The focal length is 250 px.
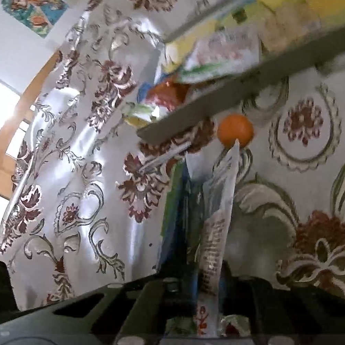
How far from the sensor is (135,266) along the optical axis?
26.0 centimetres

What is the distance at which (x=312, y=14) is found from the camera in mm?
222

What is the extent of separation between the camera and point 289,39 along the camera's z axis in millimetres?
227

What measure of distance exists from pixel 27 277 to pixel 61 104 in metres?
0.46

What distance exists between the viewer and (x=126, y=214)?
11.84 inches

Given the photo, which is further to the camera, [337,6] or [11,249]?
[11,249]

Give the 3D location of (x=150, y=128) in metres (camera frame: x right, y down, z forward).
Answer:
(-0.028, -0.057, 0.325)

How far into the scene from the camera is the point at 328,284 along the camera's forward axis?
126mm

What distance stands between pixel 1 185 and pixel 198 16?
0.67m

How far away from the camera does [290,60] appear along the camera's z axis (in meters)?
0.21

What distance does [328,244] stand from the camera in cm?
13.7

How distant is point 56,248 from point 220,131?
296 millimetres

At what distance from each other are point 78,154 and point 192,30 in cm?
32.3

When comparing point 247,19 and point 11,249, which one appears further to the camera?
point 11,249

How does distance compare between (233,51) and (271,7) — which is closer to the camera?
(233,51)

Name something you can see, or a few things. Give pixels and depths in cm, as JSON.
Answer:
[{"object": "white flat snack packet", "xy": [219, 222], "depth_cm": 12.5}]

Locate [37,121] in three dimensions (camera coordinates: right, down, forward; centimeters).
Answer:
(-37.5, -14.8, 62.8)

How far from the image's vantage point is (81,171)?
43.1 centimetres
